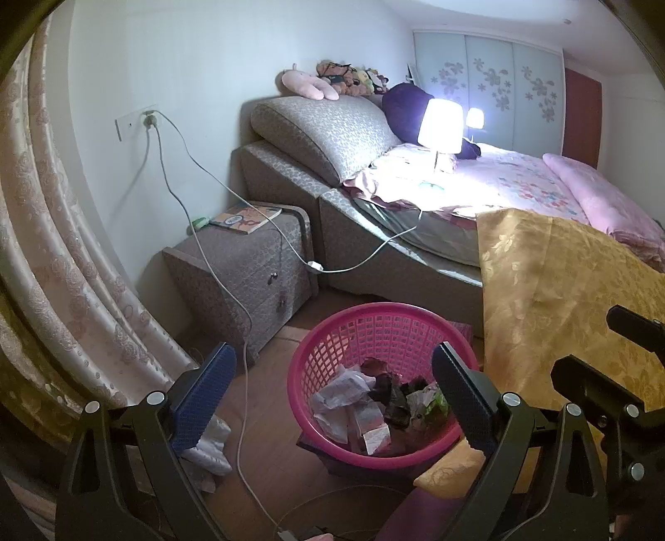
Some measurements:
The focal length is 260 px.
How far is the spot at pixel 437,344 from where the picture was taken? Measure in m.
0.303
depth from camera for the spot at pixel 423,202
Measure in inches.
33.5
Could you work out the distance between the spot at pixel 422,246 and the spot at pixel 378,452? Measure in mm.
757
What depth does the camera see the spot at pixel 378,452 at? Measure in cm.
22.8
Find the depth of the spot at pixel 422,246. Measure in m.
0.868
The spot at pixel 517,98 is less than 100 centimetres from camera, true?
no
